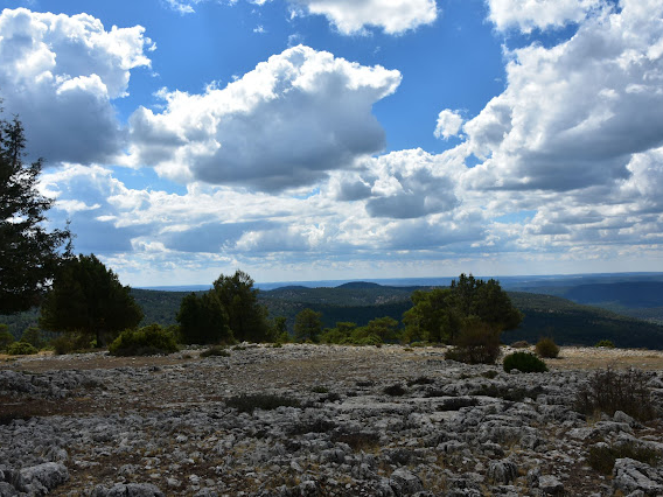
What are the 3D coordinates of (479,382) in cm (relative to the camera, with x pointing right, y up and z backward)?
(531, -481, -1663)

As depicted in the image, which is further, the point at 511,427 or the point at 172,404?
the point at 172,404

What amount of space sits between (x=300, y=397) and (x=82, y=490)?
8672 millimetres

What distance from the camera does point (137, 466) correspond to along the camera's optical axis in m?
8.06

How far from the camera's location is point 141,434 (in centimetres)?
1020

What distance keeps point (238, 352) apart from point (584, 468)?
1159 inches

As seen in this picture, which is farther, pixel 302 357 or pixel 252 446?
pixel 302 357

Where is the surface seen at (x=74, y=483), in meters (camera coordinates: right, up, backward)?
(-3.99, -3.65, -7.28)

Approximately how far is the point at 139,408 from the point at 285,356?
18.0 metres

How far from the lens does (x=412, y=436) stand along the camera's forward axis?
9.52m

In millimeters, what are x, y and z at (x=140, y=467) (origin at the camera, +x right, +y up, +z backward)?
(-3260, -3748, -8019)

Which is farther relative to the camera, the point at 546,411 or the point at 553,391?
the point at 553,391

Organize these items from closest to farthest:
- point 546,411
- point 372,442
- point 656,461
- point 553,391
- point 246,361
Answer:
point 656,461 < point 372,442 < point 546,411 < point 553,391 < point 246,361

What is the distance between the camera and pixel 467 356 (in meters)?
26.4

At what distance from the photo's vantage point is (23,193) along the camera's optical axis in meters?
19.0

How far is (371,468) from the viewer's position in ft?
25.0

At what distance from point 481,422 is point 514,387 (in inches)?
201

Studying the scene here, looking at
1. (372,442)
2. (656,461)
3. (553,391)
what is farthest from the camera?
(553,391)

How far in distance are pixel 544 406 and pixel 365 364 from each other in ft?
52.8

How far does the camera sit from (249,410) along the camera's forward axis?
12795 millimetres

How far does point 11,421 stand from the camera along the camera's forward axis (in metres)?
11.7

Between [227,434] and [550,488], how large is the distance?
21.5 feet

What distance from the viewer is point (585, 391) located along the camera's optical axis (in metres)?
11.9
